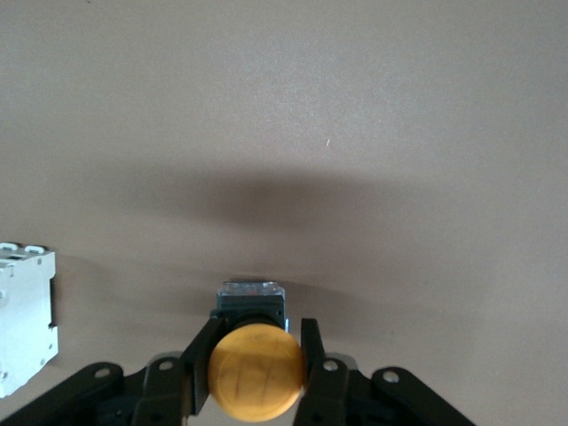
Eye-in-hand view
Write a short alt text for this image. A black gripper around a round yellow-orange object in front of a plain beige-grey surface, with part of a white object at the left.
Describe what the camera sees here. The view shows a plain beige-grey surface with soft, blurry shadows across it. At the bottom, black gripper arms with round fasteners sit on either side of a round yellow-orange object, with a dark piece with a clear top just behind it. Part of a white, box-like object comes in at the left edge.
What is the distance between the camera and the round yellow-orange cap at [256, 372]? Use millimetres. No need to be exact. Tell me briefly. 129 millimetres or so.
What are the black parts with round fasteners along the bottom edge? They look like the arms of the gripper that the camera is mounted on.
